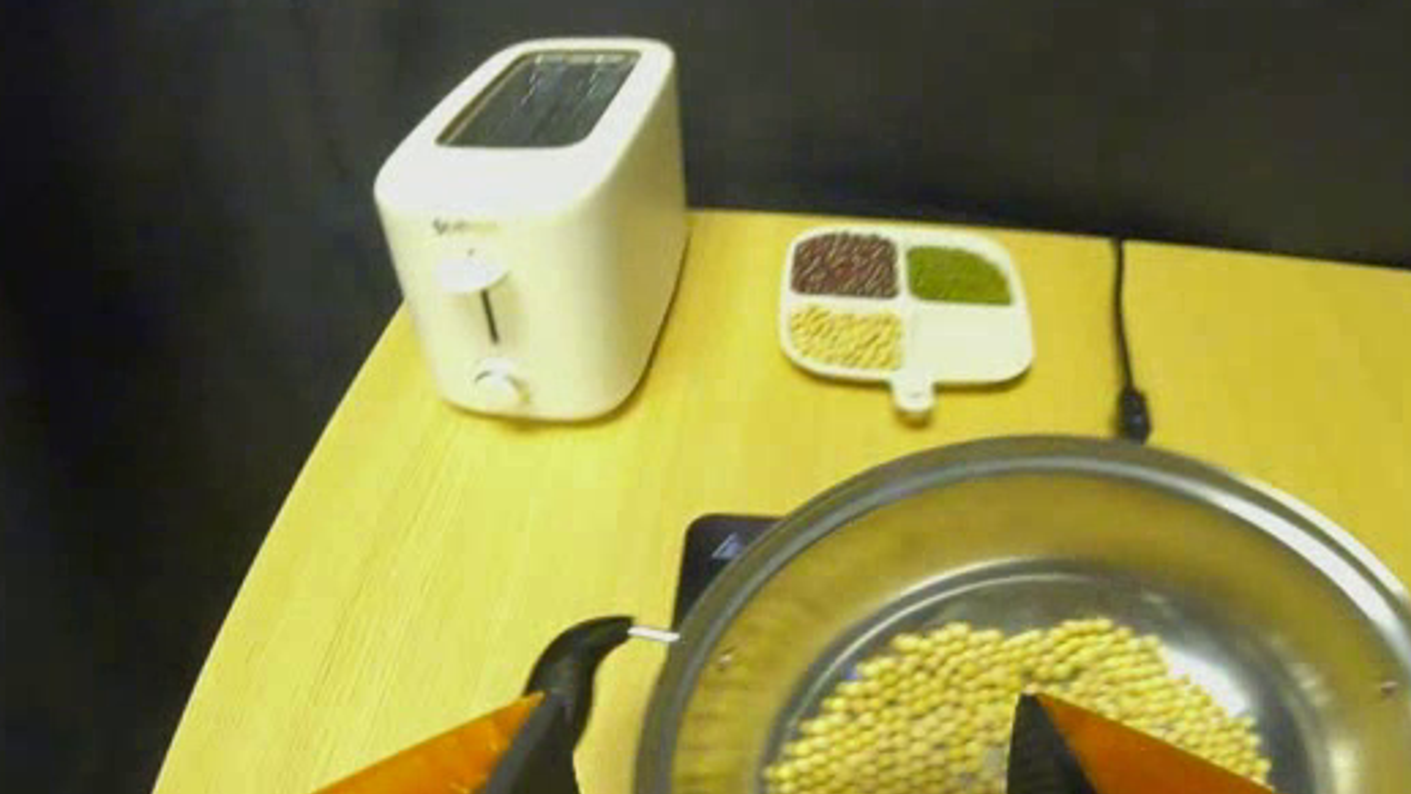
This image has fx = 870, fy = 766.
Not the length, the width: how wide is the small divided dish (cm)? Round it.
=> 16 centimetres
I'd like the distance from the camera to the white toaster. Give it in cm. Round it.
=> 37 centimetres
